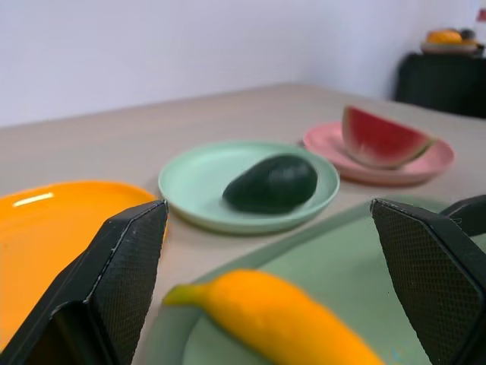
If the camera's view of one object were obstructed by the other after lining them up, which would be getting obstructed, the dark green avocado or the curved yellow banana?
the dark green avocado
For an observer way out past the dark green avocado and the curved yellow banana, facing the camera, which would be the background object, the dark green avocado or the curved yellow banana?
the curved yellow banana
